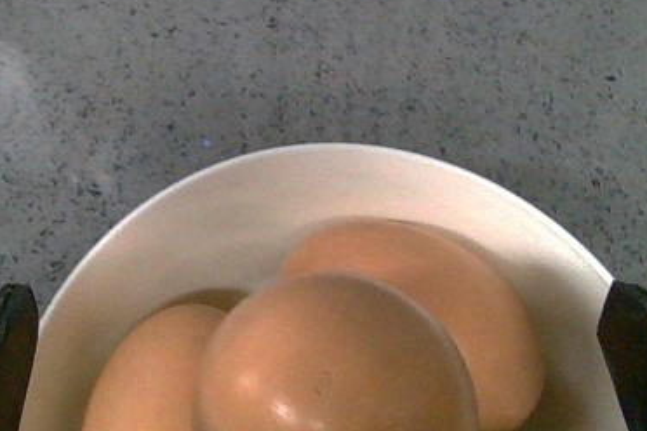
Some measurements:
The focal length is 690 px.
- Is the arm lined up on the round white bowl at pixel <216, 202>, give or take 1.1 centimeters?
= no
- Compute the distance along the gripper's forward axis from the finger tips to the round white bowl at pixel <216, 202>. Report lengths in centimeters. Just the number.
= 4.7
